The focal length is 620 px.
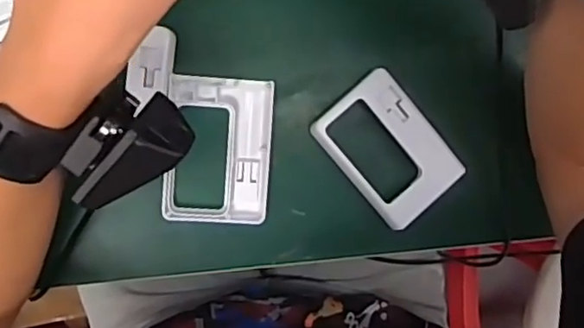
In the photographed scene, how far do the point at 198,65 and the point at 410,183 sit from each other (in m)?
0.163

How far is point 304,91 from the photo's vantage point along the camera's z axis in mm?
420

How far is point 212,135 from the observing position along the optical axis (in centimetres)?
41.0

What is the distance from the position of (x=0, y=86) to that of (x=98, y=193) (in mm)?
72

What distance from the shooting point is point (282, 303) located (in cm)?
52.8

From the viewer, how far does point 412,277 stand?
59.6 centimetres

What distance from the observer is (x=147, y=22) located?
227mm

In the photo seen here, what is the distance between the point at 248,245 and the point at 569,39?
0.241 metres

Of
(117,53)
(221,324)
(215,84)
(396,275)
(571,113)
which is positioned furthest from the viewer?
(396,275)

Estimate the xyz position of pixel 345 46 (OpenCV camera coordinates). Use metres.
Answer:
(0.037, -0.081, 0.427)

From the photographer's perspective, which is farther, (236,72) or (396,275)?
(396,275)

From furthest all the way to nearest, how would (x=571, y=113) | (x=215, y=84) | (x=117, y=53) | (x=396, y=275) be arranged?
(x=396, y=275)
(x=215, y=84)
(x=571, y=113)
(x=117, y=53)

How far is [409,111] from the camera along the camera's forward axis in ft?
1.365

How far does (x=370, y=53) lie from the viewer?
434mm

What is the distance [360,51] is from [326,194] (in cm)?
10.3

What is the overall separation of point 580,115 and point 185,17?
0.807 feet

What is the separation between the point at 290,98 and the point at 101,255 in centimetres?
16.6

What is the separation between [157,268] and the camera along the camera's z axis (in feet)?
1.415

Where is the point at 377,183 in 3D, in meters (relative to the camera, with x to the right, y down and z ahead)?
(0.057, 0.013, 0.417)

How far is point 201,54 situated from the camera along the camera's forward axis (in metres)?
0.407

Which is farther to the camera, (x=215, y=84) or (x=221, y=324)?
(x=221, y=324)

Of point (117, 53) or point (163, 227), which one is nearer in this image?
point (117, 53)

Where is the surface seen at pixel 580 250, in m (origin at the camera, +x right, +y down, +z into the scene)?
(0.159, 0.048, 0.342)
